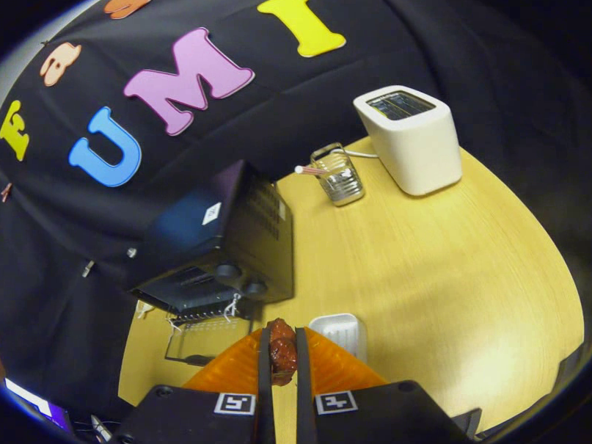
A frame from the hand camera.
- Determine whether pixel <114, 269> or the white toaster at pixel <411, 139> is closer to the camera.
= white toaster at pixel <411, 139>
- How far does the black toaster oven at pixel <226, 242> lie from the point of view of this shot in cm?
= 30.0
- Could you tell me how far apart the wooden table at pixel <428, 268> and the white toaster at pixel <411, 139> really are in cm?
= 21.3
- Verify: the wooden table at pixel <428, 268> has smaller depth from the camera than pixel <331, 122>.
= yep
